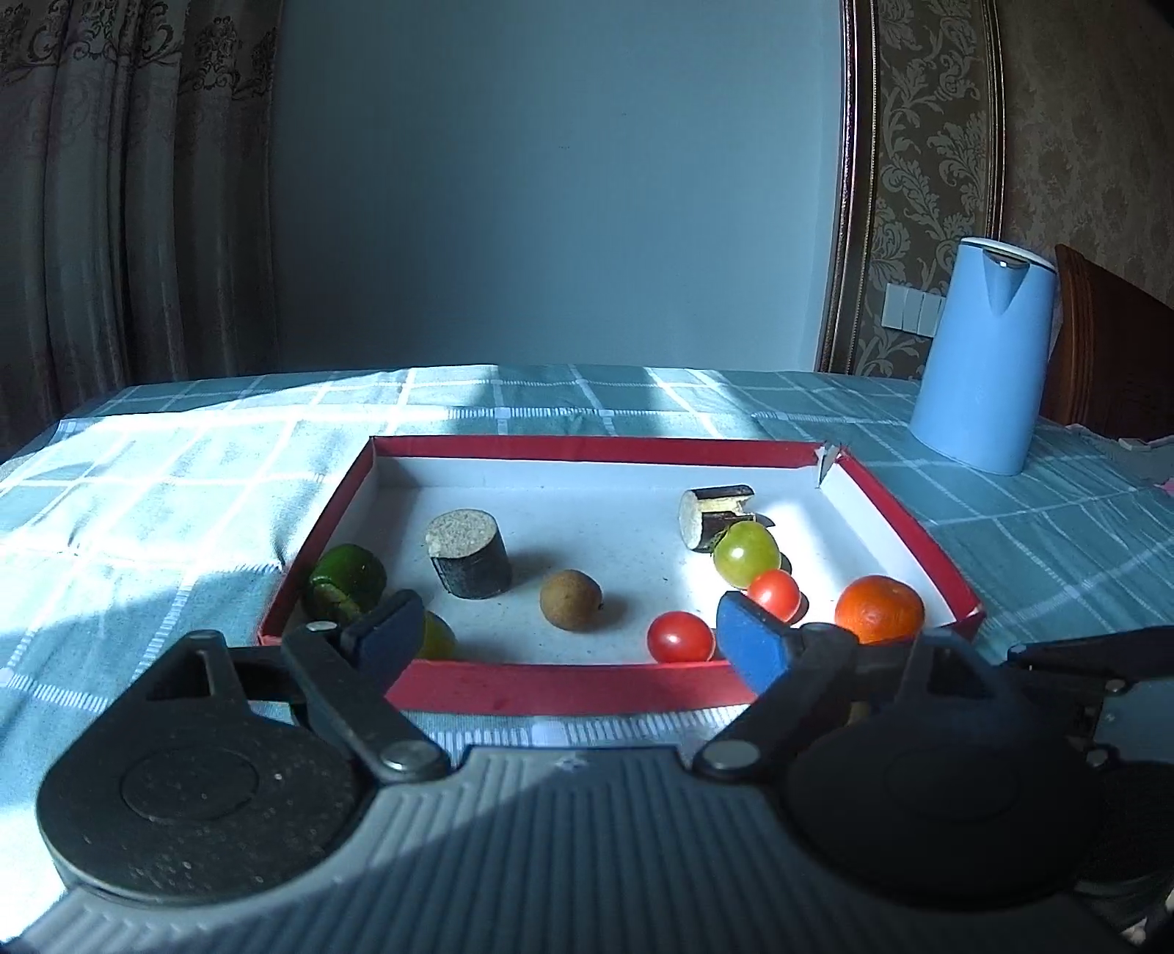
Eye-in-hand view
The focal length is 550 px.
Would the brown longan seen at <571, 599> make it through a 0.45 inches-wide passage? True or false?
False.
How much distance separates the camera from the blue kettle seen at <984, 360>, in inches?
16.5 inches from the camera.
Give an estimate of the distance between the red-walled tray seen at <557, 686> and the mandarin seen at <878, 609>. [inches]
Roughly 5.7 inches.
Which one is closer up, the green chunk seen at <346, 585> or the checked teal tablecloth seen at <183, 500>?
It's the green chunk.
